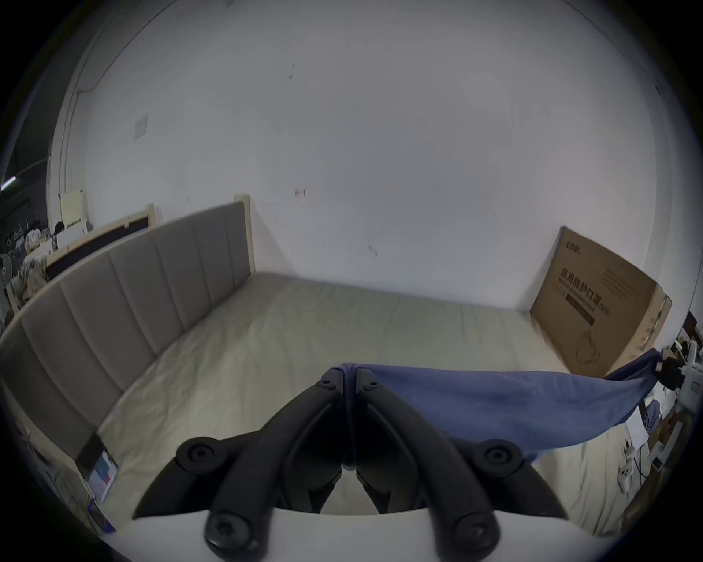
Which is farther away in this picture, point (315, 389) or point (193, 225)? point (193, 225)
How far is point (209, 374) beyond point (201, 396) as seen from the camera, in cm? Just the number. 6.1
Give me the range from the camera to point (523, 289). In cm, please. Just the number. 83.4
In this image, is point (334, 194) over 40 cm away from the camera? Yes.
Looking at this photo, what's the depth of point (290, 308), in cm? Just the number. 74.1
